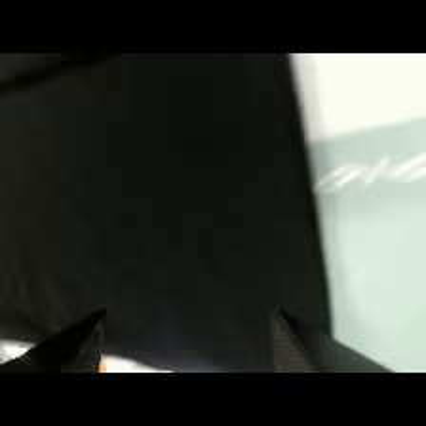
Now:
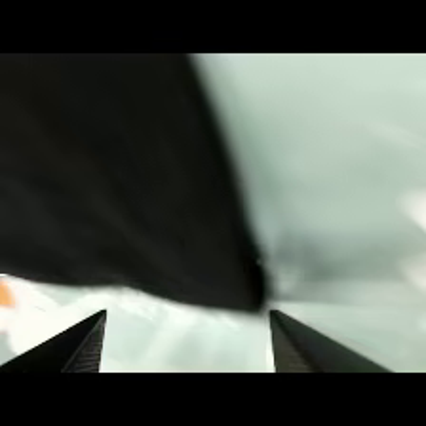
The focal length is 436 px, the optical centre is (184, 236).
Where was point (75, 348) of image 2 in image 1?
on the gripper
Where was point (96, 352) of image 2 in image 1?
on the gripper
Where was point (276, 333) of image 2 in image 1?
on the gripper
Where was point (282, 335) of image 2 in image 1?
on the gripper
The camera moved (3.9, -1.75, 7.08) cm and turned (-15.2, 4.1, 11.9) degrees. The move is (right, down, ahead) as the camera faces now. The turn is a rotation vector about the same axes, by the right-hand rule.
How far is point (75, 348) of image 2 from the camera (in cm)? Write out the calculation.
Same point in image 1: it moves with the camera, so can't triangulate
Depth by eye ≈ 15.0 cm
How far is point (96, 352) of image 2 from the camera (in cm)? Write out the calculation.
Same point in image 1: it moves with the camera, so can't triangulate
Depth by eye ≈ 17.7 cm
